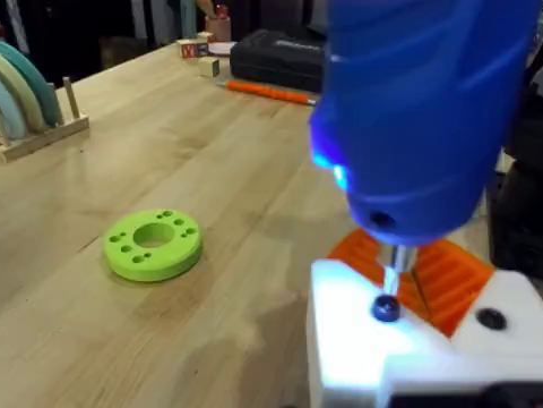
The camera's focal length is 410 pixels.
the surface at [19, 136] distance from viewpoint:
54.0cm
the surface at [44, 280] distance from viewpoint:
37.6cm
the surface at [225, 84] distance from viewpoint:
79.2cm
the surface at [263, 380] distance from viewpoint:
30.4cm
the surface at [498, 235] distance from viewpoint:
43.6cm
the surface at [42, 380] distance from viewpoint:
30.0cm
